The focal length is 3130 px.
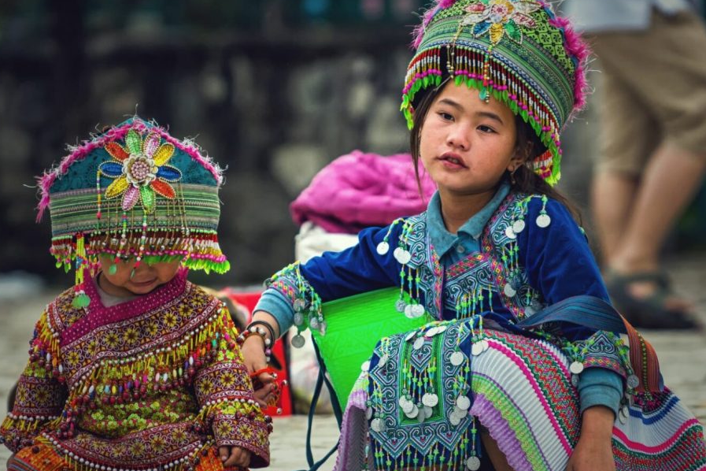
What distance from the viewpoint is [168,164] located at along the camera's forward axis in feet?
20.5

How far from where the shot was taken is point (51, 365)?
6.25 meters

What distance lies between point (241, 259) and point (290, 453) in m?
10.0

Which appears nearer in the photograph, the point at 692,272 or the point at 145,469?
the point at 145,469

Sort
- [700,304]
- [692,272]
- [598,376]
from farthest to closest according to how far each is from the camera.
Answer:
[692,272]
[700,304]
[598,376]

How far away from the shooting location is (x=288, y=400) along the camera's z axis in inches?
334

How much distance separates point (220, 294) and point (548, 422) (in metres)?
2.39

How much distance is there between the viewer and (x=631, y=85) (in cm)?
1185

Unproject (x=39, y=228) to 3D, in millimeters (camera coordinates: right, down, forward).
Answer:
(-1784, -43, 17821)

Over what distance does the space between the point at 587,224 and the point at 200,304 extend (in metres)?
0.80

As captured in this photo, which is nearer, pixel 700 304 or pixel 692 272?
pixel 700 304

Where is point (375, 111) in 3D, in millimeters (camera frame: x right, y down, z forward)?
(125, -678, 17134)

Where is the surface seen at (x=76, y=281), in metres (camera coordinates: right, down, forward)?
(-0.56, 0.09, 6.31)

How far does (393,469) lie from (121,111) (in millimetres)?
11688

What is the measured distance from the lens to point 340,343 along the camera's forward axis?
637 centimetres

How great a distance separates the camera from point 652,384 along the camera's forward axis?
6.05 meters

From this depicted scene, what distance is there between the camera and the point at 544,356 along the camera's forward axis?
19.2 feet

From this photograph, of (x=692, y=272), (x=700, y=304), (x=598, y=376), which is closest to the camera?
(x=598, y=376)

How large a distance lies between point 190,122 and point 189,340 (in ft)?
37.0

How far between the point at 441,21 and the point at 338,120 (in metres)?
10.9

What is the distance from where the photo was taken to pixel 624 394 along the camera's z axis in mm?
5972

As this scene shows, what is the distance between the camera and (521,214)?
6127 mm
